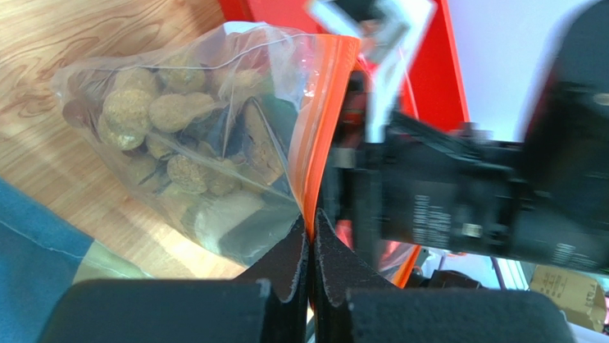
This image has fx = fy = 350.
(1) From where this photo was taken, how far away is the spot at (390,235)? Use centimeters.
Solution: 16.9 centimeters
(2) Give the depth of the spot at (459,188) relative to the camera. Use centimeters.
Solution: 15.1 centimeters
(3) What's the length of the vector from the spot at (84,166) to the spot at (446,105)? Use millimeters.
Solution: 450 millimeters
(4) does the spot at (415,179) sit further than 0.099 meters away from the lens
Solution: yes
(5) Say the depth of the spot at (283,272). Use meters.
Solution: 0.083 meters
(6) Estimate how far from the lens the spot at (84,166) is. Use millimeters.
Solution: 290 millimeters
